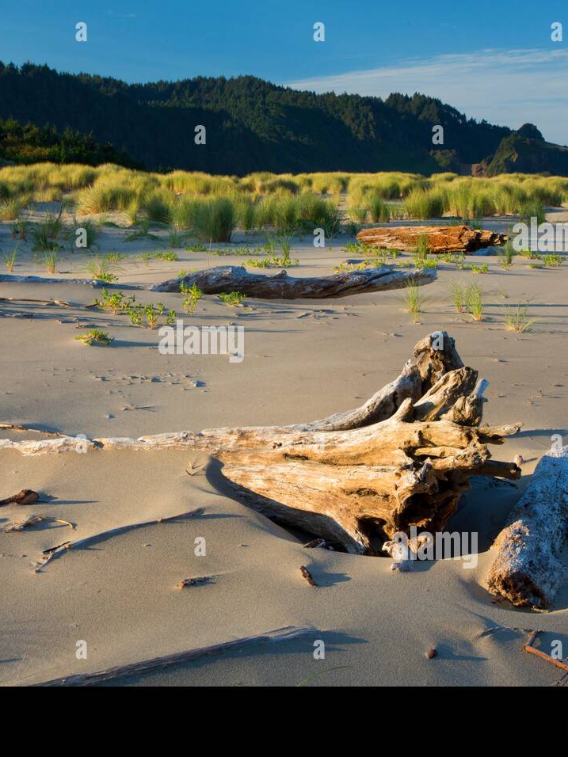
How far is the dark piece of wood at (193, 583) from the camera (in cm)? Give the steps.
Edge pixels: (175, 585), (211, 578)
Real span ≈ 12.1 cm
Apparent span = √((211 - 175)² + (585 - 578)²) = 37 px
Focal length ≈ 780 px
Depth = focal length · real span / apparent span = 780 · 12.1 / 37 = 255.1 cm
